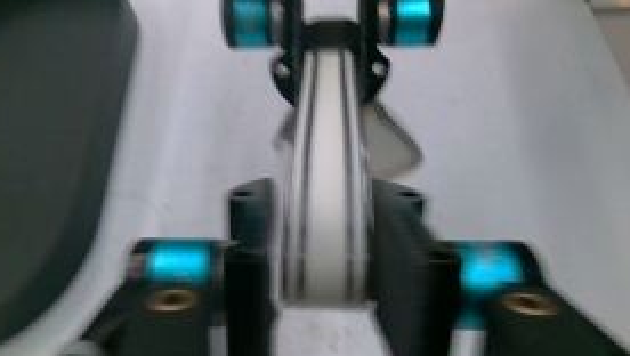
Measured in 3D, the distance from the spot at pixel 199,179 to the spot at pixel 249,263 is 0.212m.
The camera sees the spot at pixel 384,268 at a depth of 0.086m.
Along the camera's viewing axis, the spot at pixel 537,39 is 0.322m out.
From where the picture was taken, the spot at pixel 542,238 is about 0.249m away.
